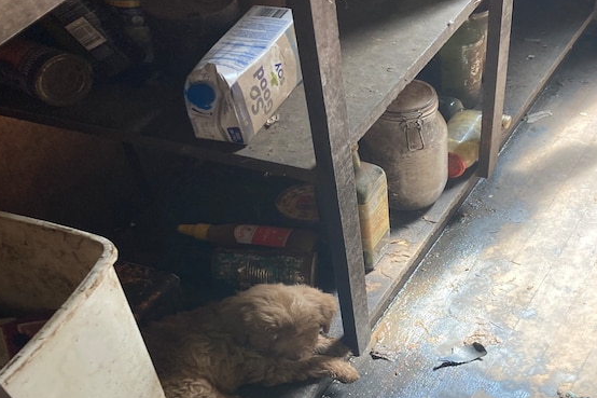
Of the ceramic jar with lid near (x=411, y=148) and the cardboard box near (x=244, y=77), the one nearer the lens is the cardboard box.
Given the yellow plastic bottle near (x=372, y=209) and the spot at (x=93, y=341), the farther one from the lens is the yellow plastic bottle near (x=372, y=209).
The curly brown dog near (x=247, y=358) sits 135 cm from the camera.
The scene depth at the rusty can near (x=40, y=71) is 122 cm.
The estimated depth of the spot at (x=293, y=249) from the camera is 147 cm.
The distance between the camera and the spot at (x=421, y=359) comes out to 148 cm.
